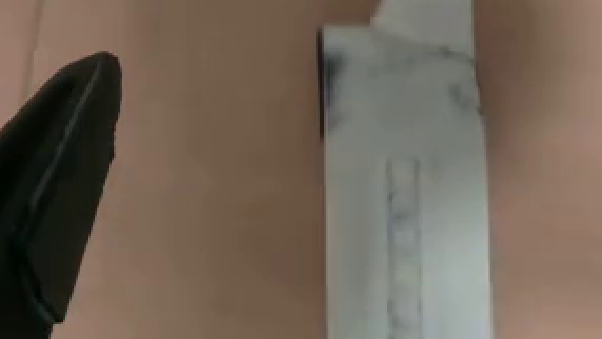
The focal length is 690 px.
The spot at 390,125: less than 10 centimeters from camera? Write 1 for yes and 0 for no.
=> 0
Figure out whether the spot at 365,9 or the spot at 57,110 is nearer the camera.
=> spot at 57,110
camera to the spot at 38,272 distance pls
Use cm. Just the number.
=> 9.0
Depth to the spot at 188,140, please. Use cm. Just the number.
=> 21.2
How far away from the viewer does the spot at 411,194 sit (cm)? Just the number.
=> 19.0
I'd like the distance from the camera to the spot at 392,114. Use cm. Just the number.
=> 19.4
